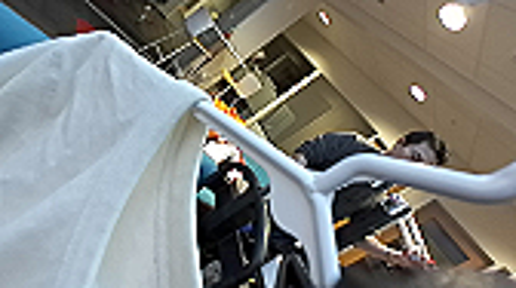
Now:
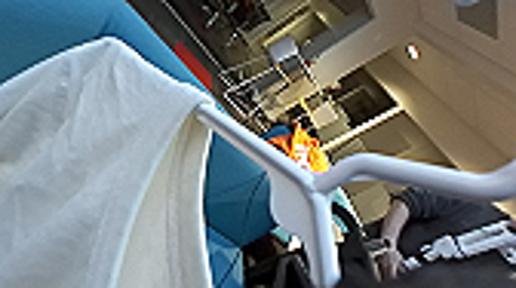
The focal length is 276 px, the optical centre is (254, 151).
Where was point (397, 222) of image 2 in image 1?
hidden
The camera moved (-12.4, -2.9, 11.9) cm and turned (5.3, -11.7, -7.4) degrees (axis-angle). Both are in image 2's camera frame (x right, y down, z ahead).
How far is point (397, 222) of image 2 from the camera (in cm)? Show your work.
In image 1: hidden, so can't triangulate
Depth ≈ 106.5 cm
